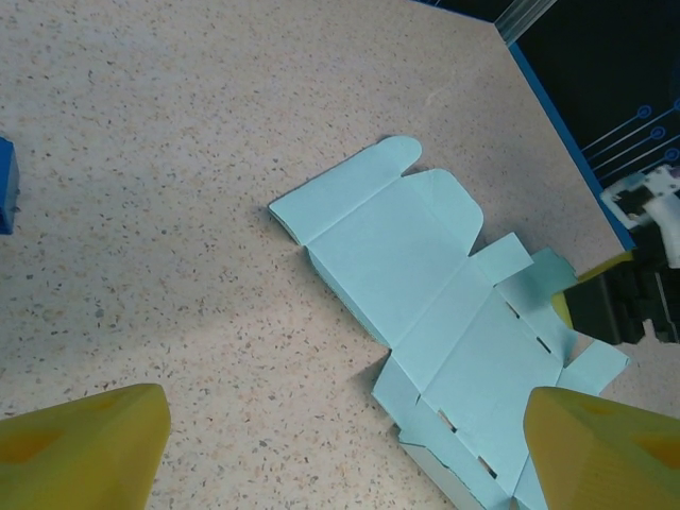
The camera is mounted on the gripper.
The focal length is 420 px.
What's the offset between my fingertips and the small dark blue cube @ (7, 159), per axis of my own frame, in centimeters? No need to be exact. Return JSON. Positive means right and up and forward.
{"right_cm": -17, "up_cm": 2, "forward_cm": 13}
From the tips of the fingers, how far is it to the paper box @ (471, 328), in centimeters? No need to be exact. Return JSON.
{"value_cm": 30}
